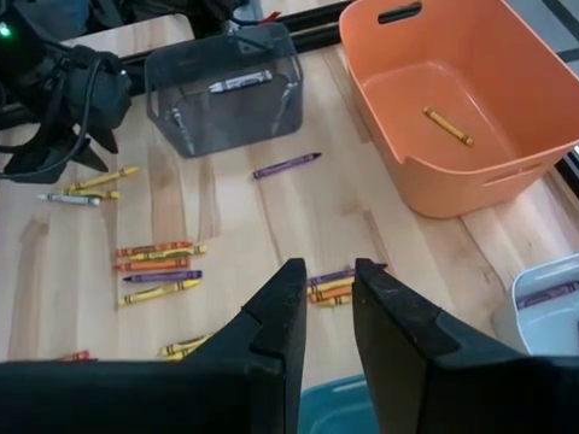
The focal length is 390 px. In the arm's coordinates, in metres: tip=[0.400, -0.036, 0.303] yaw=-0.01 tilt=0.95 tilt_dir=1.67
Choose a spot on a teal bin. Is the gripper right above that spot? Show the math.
Teal bin: at (334, 408)
Where the gripper would land: (356, 413)
Error right in the image ~ -0.019 m
Error up in the image ~ 0.005 m
Image right, in the arm's axes = (cos(yaw), sin(yaw)) = (cos(-0.01), sin(-0.01)) = (1.000, -0.010)
Image up, in the arm's axes = (-sin(yaw), cos(yaw)) = (0.010, 1.000)
Move = error right * image right + error up * image up = -0.019 * (1.000, -0.010) + 0.005 * (0.010, 1.000) = (-0.019, 0.005) m
Goal = tip + move = (0.400, -0.036) + (-0.019, 0.005) = (0.381, -0.031) m
Length of the move = sqrt((-0.019)**2 + 0.005**2) = 0.01965 m
Lined up (within 0.02 m)? 0.01965 < 0.02, so yes
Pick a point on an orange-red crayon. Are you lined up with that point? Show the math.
Orange-red crayon: at (338, 291)
Where the gripper would land: (356, 413)
Error right in the image ~ -0.011 m
Error up in the image ~ 0.117 m
Image right, in the arm's axes = (cos(yaw), sin(yaw)) = (cos(-0.01), sin(-0.01)) = (1.000, -0.010)
Image up, in the arm's axes = (-sin(yaw), cos(yaw)) = (0.010, 1.000)
Move = error right * image right + error up * image up = -0.011 * (1.000, -0.010) + 0.117 * (0.010, 1.000) = (-0.010, 0.117) m
Goal = tip + move = (0.400, -0.036) + (-0.010, 0.117) = (0.390, 0.081) m
Length of the move = sqrt((-0.010)**2 + 0.117**2) = 0.117 m
Lined up (within 0.02 m)? 0.117 >= 0.02, so no
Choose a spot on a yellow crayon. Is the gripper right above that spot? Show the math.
Yellow crayon: at (155, 293)
Where the gripper would land: (356, 413)
Error right in the image ~ -0.213 m
Error up in the image ~ 0.121 m
Image right, in the arm's axes = (cos(yaw), sin(yaw)) = (cos(-0.01), sin(-0.01)) = (1.000, -0.010)
Image up, in the arm's axes = (-sin(yaw), cos(yaw)) = (0.010, 1.000)
Move = error right * image right + error up * image up = -0.213 * (1.000, -0.010) + 0.121 * (0.010, 1.000) = (-0.212, 0.123) m
Goal = tip + move = (0.400, -0.036) + (-0.212, 0.123) = (0.188, 0.087) m
Length of the move = sqrt((-0.212)**2 + 0.123**2) = 0.245 m
Lined up (within 0.02 m)? 0.245 >= 0.02, so no
